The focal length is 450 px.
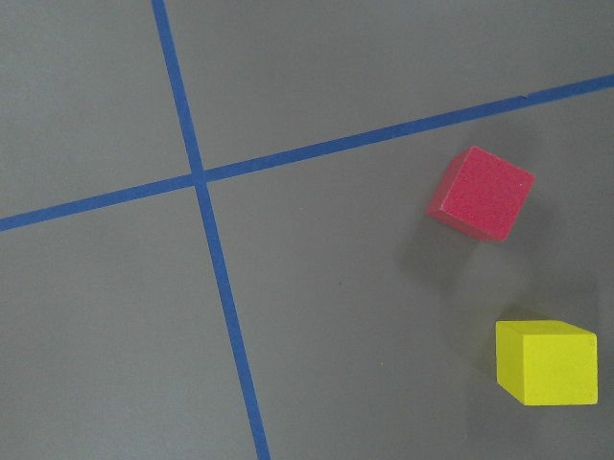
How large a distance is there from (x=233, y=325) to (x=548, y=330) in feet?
0.783

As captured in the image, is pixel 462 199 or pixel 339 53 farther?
pixel 339 53

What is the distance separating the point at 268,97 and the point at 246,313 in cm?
17.7

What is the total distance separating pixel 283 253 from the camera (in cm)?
36.1

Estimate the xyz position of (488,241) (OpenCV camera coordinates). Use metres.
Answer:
(0.145, 0.008, 0.355)

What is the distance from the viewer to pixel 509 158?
0.354 m

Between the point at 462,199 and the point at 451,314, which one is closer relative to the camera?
the point at 462,199

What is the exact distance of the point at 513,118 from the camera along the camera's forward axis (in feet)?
1.161

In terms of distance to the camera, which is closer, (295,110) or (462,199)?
(462,199)

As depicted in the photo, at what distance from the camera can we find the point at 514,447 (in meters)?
0.357

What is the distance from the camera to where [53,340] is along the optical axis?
0.368 metres

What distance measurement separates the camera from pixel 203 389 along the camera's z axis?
14.35 inches

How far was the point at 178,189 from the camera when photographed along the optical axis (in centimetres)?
36.3

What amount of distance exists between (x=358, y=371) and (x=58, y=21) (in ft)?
1.240

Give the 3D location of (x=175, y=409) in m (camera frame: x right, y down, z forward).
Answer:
(-0.108, 0.146, 0.365)

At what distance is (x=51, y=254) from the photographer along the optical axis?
0.367m

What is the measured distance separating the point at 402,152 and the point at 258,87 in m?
0.127

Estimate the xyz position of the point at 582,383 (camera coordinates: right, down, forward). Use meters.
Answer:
(0.190, 0.105, 0.306)

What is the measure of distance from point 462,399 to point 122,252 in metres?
0.301

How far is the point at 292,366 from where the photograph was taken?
0.361 meters

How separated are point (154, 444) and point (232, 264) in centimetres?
16.2
